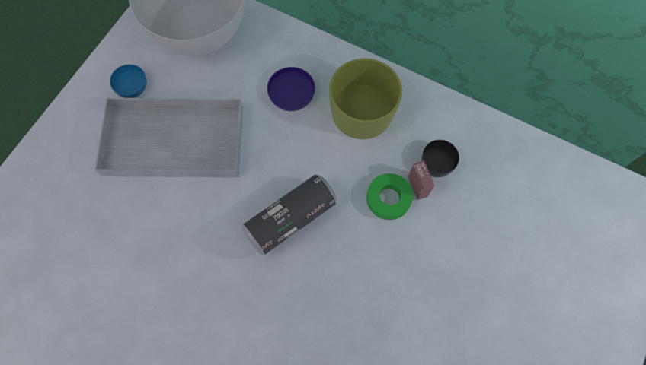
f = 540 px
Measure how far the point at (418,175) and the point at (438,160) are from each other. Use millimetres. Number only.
75
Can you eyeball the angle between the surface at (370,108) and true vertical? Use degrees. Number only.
90
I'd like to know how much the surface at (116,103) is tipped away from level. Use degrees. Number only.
87
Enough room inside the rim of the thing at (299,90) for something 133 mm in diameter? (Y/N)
N
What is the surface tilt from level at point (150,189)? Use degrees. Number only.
0
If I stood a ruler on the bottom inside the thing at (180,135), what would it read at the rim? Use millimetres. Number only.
23
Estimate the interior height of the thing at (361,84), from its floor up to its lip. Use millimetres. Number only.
63
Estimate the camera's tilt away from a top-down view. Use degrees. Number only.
20
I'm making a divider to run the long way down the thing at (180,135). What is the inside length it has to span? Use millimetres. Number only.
204
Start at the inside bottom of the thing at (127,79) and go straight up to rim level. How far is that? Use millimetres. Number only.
14
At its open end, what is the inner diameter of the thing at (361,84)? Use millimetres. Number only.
101
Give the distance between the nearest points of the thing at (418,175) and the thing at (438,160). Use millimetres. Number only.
9
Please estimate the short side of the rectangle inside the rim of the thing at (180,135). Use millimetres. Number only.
116
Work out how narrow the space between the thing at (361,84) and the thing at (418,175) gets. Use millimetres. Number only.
76
